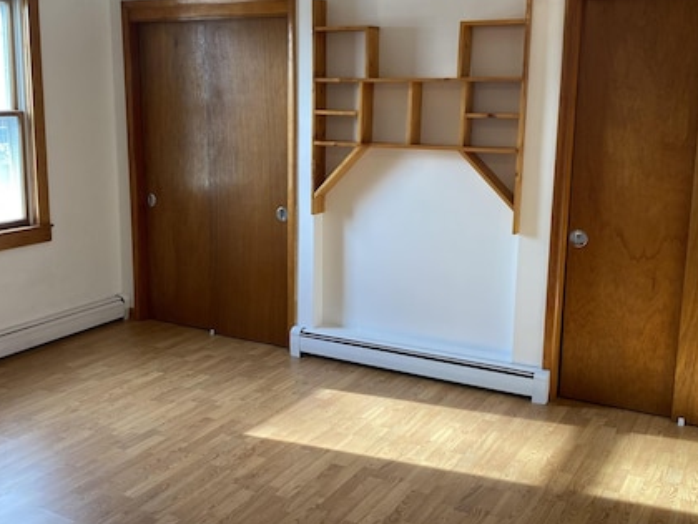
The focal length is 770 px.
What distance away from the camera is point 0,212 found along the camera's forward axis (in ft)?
15.2

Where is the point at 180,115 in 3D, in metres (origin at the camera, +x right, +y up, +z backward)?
(-1.13, 0.98, -5.10)

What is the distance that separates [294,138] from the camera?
4638 millimetres

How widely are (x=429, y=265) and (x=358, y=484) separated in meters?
1.61

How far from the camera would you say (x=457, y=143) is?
428cm

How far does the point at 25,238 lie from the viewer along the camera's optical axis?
469cm

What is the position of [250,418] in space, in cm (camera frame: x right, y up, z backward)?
(-50, -79, -391)

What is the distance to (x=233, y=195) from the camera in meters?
5.01

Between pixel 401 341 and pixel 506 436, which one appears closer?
pixel 506 436

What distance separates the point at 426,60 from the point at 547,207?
1.07 meters

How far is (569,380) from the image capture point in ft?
13.9

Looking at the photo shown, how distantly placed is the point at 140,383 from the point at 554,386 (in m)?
2.27

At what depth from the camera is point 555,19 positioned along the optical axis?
12.7ft

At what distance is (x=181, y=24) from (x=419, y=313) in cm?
242

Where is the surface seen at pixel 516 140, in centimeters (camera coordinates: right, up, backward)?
(88, 65, -414)

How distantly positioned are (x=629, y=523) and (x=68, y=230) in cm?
373

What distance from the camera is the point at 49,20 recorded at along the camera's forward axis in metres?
4.70

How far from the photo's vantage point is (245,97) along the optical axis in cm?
483

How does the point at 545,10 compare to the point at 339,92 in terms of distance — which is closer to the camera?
the point at 545,10

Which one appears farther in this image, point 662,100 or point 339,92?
point 339,92

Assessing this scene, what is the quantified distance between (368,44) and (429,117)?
1.76 feet
